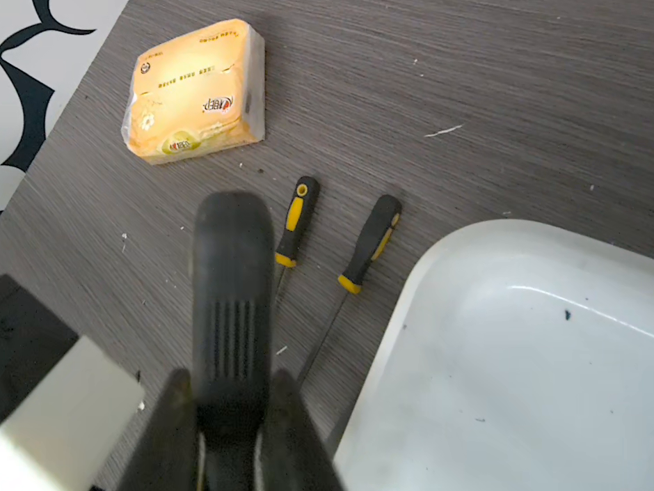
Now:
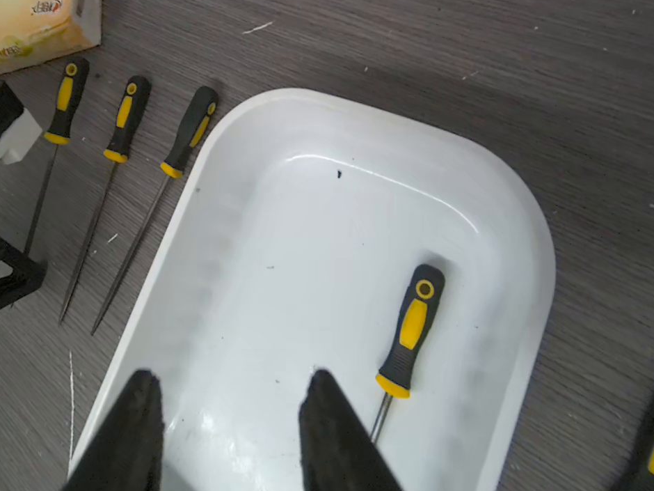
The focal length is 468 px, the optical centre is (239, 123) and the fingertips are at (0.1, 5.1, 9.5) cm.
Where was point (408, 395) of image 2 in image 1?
out of view
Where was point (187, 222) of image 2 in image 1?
[391, 366]
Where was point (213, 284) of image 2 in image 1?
[406, 429]
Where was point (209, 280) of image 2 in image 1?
[401, 425]
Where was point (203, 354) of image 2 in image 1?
out of view
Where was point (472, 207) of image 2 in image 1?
out of view
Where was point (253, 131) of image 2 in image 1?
[463, 266]
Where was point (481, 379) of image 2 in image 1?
out of view
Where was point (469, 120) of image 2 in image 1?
out of view
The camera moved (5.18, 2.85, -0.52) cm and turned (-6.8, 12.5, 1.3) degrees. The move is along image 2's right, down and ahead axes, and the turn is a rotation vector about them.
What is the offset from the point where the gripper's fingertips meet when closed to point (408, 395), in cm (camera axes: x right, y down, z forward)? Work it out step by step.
In image 1: out of view, so can't triangulate
Depth by eye ≈ 22.9 cm
Right of the camera ≈ 8.3 cm
Down from the camera ≈ 12.4 cm
Offset = (right, down, depth) - fingertips = (8.3, 12.4, 22.9) - (0.1, 5.1, 9.5) = (8.2, 7.3, 13.4) cm
If I closed now, would that point be between the fingertips? no
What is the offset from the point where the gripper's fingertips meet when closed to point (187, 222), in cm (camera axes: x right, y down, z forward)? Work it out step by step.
In image 1: (391, 366)
Lens distortion: small
Without the rotation = (391, 366) rotated by (6.8, -12.5, -1.3) degrees = (284, 288)
Parallax in x = 284 - 187 = 97 px
Pixels from centre = 284 - 239 = 45 px
Depth = (focal length × move right - pixels from centre × move ahead) / parallax = (468 × 5.18 - 45 × (-0.52)) / 97 = (2424.24 - (-23.4)) / 97 = 2447.64 / 97 = 25.2 cm
Right of the camera ≈ -2.8 cm
Down from the camera ≈ 5.0 cm
Offset = (right, down, depth) - fingertips = (-2.8, 5.0, 25.2) - (0.1, 5.1, 9.5) = (-2.9, -0.1, 15.7) cm
If I closed now, would that point be between the fingertips? no
